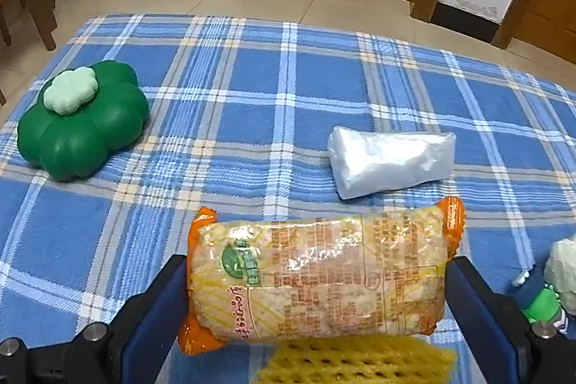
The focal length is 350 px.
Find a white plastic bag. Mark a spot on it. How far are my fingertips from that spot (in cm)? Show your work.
Where the fingertips would meet: at (321, 255), depth ≈ 13.1 cm
White plastic bag: at (389, 162), depth ≈ 18.2 cm
Ahead = object depth - fingertip depth = 18.2 - 13.1 = 5.1 cm
Right of the fingertips ≈ 3.6 cm
Down from the fingertips ≈ -3.6 cm
Total distance = sqrt(ahead^2 + right^2 + down^2) = sqrt(5.1^2 + 3.6^2 + (-3.6)^2) = 7.2 cm
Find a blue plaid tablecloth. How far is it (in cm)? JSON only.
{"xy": [243, 108], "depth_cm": 22.5}
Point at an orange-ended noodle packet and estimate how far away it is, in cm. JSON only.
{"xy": [322, 280], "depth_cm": 10.5}
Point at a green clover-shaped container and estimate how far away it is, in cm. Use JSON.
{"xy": [82, 125], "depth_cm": 16.4}
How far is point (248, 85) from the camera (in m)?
0.24
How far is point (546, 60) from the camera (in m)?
1.65
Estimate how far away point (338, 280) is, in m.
0.10
